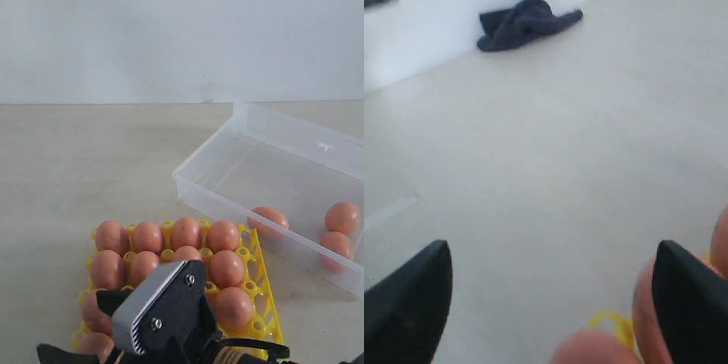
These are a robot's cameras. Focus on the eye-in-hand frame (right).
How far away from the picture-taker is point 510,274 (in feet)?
0.89

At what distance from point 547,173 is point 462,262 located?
115mm

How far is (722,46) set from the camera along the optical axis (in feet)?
1.55

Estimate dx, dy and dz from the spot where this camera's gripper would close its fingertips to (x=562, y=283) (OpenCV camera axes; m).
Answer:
(0.009, 0.040, 0.131)

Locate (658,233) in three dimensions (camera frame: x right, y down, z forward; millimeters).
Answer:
(79, 36, 262)

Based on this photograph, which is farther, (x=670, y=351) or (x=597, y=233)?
(x=597, y=233)

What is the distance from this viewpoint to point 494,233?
1.013 feet

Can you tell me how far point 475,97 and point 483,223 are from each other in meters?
0.29

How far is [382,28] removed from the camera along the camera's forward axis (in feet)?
2.15

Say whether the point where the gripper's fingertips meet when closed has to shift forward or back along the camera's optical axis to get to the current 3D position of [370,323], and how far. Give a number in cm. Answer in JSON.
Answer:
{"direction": "back", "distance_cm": 4.8}

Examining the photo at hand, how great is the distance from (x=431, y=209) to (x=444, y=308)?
0.847 feet

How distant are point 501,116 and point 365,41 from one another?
0.34m

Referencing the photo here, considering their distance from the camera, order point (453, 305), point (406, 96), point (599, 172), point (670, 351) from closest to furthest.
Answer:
point (670, 351), point (453, 305), point (599, 172), point (406, 96)

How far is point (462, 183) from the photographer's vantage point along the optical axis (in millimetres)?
381

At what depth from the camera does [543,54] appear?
0.64 metres

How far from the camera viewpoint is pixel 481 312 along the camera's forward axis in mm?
252

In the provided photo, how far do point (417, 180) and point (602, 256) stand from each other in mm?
239

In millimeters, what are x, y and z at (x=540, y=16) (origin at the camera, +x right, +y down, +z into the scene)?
(-11, -318, 708)

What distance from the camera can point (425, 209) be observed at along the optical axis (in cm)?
36.2

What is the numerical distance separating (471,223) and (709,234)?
0.19 metres

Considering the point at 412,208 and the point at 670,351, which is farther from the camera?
the point at 412,208

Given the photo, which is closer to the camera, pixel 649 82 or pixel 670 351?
pixel 670 351

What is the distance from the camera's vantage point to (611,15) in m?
0.72

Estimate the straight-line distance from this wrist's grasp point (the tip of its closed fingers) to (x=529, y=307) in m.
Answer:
0.14

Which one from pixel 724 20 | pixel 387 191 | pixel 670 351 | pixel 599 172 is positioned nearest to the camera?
pixel 670 351

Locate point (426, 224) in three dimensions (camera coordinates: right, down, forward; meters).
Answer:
(-0.108, 0.038, 0.344)

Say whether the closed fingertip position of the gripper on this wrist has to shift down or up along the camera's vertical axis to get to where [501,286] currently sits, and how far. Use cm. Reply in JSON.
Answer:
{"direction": "down", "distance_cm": 4.5}
